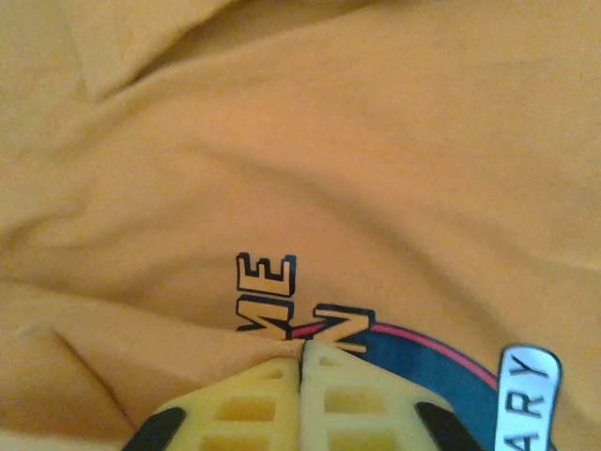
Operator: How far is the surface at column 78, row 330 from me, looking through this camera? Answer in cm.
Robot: 14.9
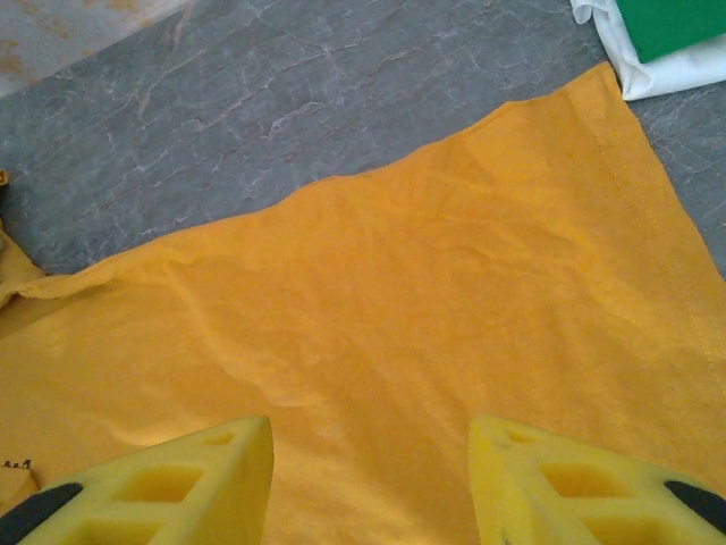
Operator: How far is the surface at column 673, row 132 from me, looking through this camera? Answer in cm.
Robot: 21.2
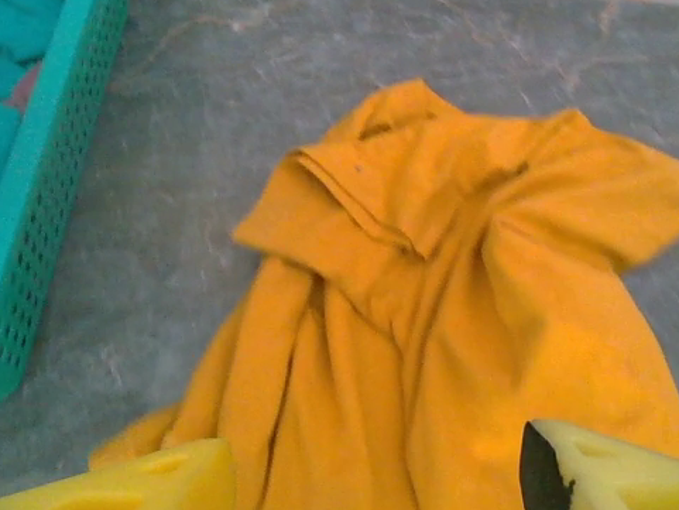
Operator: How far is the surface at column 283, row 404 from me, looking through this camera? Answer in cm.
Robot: 28.4
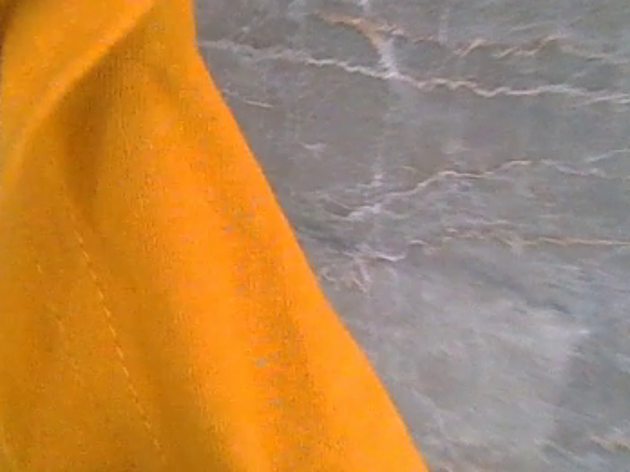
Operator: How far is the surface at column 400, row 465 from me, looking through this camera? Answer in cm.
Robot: 15.4
